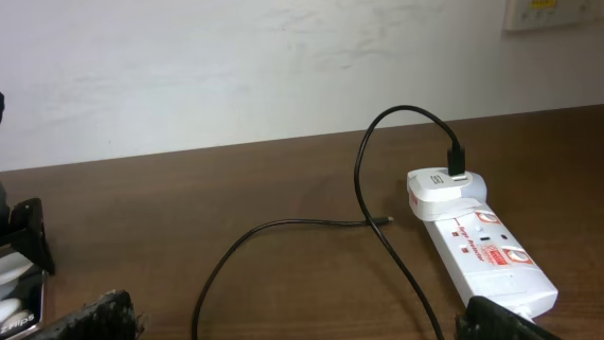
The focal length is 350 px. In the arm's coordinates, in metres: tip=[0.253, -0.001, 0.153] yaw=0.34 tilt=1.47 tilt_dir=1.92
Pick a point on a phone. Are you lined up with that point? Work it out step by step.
Phone: at (5, 289)
Going straight down, the gripper lands: below the picture
Error right in the picture ≈ -0.329 m
Error up in the picture ≈ 0.183 m
Picture right, in the arm's axes = (cos(yaw), sin(yaw)) = (cos(0.34), sin(0.34)) = (0.943, 0.333)
Picture up, in the arm's axes = (-sin(yaw), cos(yaw)) = (-0.333, 0.943)
Move = error right * picture right + error up * picture up = -0.329 * (0.943, 0.333) + 0.183 * (-0.333, 0.943) = (-0.371, 0.063) m
Goal = tip + move = (0.253, -0.001) + (-0.371, 0.063) = (-0.118, 0.062) m
Length of the move = sqrt((-0.371)^2 + 0.063^2) = 0.376 m
Lined up (within 0.02 m)? 0.376 >= 0.02, so no
